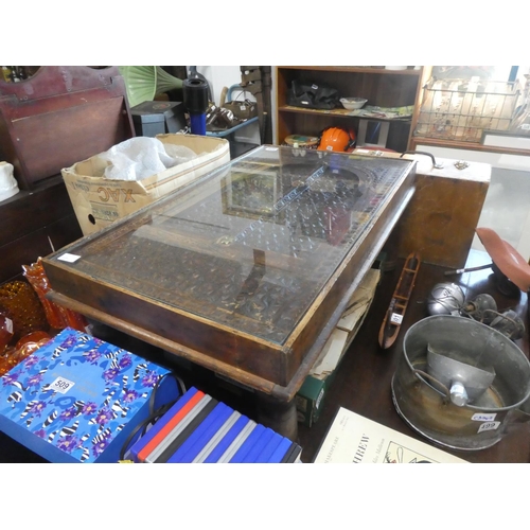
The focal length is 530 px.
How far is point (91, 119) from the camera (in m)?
1.708
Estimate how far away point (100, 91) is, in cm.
171.0
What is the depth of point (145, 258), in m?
1.191
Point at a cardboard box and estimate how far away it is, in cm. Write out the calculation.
Location: (131, 193)
Opposite edges: (72, 204), (229, 148)
Size in the image = √((229 − 72)² + (204 − 148)²) = 167 px
True size ≈ 46.3 cm
Distance from the camera = focal length × true size / size in the image = 530 × 46.3 / 167 = 146.9 cm
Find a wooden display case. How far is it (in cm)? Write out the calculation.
Location: (241, 260)
Opposite edges: (66, 304), (409, 199)
Size in the image = √((409 − 66)² + (304 − 199)²) = 359 px
True size ≈ 79.5 cm
Distance from the camera = focal length × true size / size in the image = 530 × 79.5 / 359 = 117.4 cm
